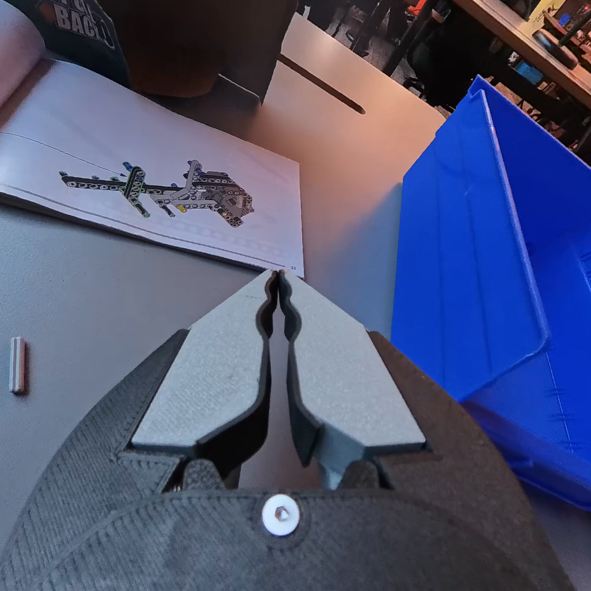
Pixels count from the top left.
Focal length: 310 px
Which is further off, pixel column 70, row 224 or pixel column 373, row 303? Use a full sentence.
Measured from the camera, the farther of pixel column 70, row 224 and pixel column 373, row 303 is pixel column 373, row 303.

Estimate depth: pixel column 362, row 264. Use a full sentence.
Judging by eye, pixel column 362, row 264 is 25.5 centimetres from the camera.

Kindly provide the distance between pixel column 191, row 373 and pixel column 362, row 264. Use a full sentence.
Going straight from pixel column 191, row 373 to pixel column 362, row 264 covers 20.0 centimetres.

Please report the distance between the lens and pixel column 238, row 305. Use a full sentence.
The estimated depth of pixel column 238, row 305 from the camera is 10.7 centimetres.

